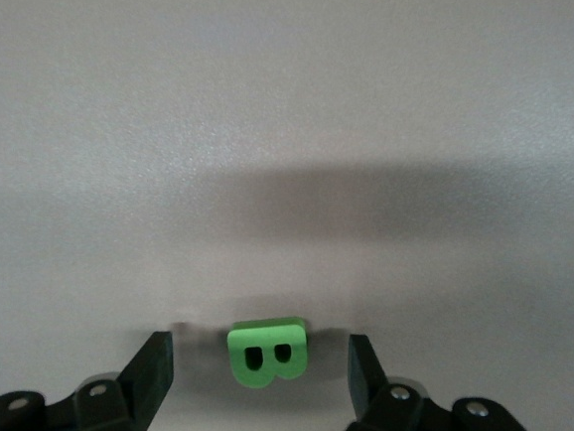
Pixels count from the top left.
Q1. Is the tabletop at [281, 121] less than 30 centimeters from the camera? Yes or no?
A1. yes

Q2. Estimate the real-world distance between the green letter at [268, 351] and the tabletop at [281, 121].
A2. Best guess: 9.0 centimeters.

Q3. i need the depth for pixel [120, 203]
A3. It's roughly 15.5 centimeters from the lens.

Q4. Estimate, in the real 3D scene, the distance from pixel [120, 203] to pixel [189, 409].
A4. approx 9.2 centimeters

Q5. More than 9.2 centimeters between the camera and the green letter at [268, 351]? Yes or no?
A5. yes

